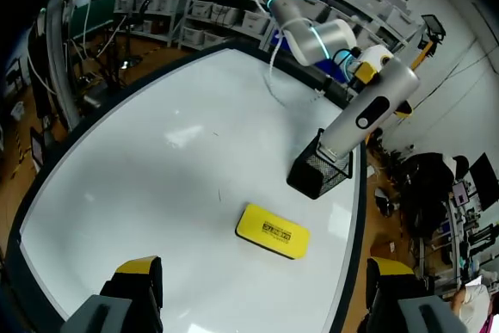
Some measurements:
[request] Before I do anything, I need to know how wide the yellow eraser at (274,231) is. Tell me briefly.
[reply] Best guess: 0.052 m.
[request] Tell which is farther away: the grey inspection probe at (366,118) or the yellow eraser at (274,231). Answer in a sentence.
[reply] That would be the yellow eraser.
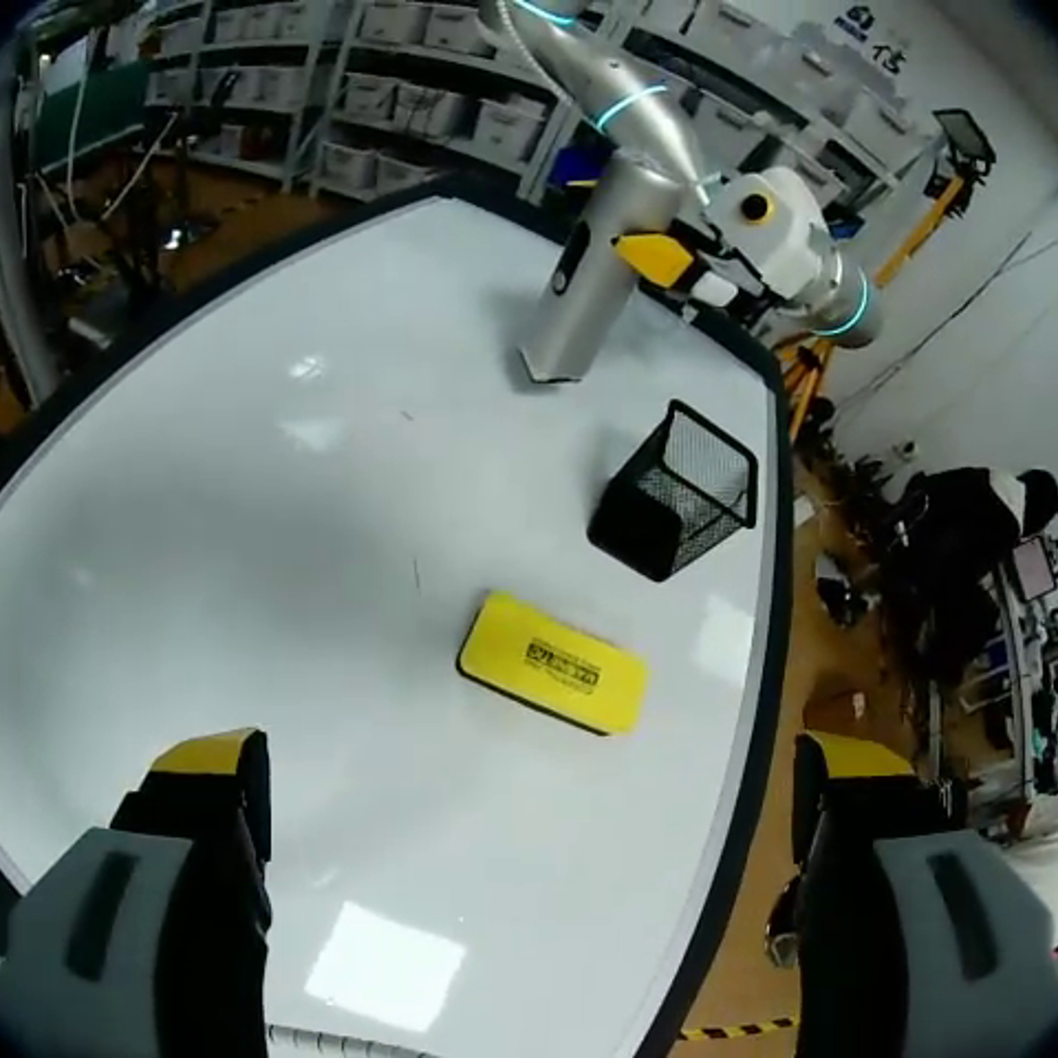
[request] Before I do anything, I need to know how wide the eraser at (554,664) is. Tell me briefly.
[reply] Best guess: 0.052 m.
